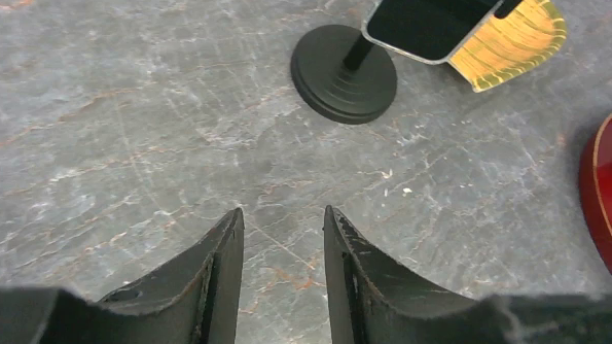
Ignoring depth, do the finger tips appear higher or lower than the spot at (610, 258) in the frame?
Higher.

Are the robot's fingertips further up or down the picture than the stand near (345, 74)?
Down.

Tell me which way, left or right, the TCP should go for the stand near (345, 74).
Right.

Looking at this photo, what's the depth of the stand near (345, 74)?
39.4 cm.

